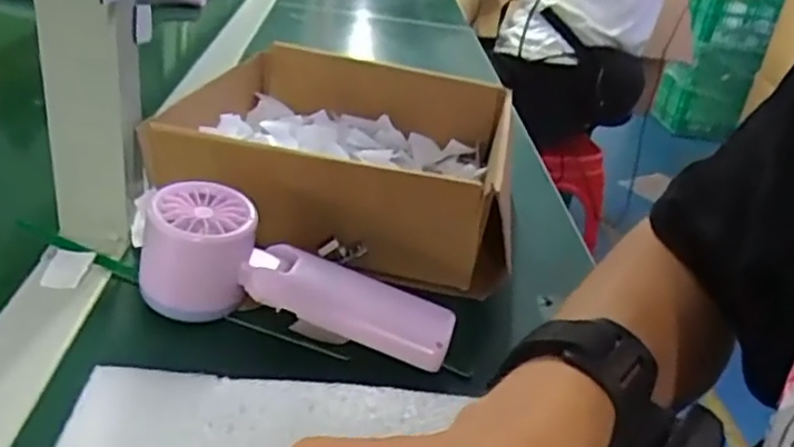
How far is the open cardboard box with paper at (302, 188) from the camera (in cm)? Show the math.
Opposite edges: (137, 129), (510, 202)
Actual size: about 27.3 cm
Size in the image = sqrt((510 - 137)^2 + (202 - 129)^2) = 380 px
Focal length: about 710 px
Depth = focal length * actual size / size in the image = 710 * 27.3 / 380 = 51.0 cm
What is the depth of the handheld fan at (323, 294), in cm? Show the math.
Opposite edges: (141, 254), (456, 317)
Actual size: about 16.8 cm
Size in the image = sqrt((456 - 141)^2 + (317 - 254)^2) = 321 px
Depth = focal length * actual size / size in the image = 710 * 16.8 / 321 = 37.2 cm
